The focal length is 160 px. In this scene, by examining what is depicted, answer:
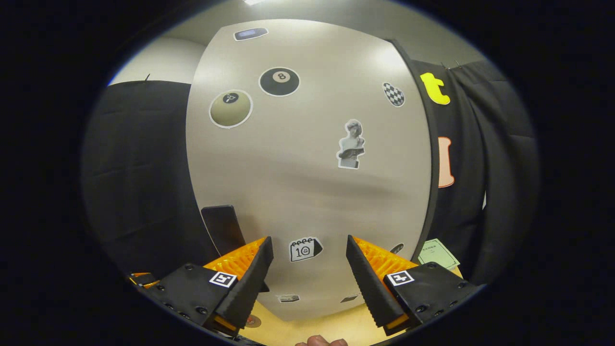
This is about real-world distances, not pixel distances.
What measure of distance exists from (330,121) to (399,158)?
0.392 feet

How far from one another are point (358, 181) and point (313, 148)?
69mm

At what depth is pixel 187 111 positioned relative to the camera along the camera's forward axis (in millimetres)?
105

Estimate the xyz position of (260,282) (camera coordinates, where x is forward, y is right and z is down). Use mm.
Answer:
(89, -38, 94)

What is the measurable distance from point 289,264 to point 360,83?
277 mm

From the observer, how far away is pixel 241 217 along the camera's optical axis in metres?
0.135

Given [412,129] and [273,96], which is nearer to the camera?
[273,96]

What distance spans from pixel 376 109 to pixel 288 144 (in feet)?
0.430

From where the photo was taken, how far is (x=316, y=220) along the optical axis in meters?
0.161

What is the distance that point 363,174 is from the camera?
17.5 centimetres

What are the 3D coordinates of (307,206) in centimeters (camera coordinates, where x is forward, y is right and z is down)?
(15.6, -0.1, 3.5)

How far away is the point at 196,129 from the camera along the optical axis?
113 millimetres

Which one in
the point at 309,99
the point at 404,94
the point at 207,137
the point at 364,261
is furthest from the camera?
the point at 404,94

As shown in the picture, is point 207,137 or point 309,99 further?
point 309,99

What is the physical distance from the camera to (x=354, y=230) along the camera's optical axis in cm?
17.9

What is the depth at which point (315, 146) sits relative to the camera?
0.153 m

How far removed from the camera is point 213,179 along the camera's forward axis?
125mm

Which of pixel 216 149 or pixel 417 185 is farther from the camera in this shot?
pixel 417 185

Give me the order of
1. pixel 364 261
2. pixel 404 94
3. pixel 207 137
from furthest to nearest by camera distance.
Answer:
pixel 404 94 → pixel 207 137 → pixel 364 261

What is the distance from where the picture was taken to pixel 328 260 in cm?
17.2

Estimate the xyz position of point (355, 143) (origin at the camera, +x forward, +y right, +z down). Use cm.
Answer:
(16.6, 5.4, -4.3)

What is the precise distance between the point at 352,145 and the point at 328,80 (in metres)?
0.095

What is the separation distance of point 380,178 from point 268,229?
0.495 ft
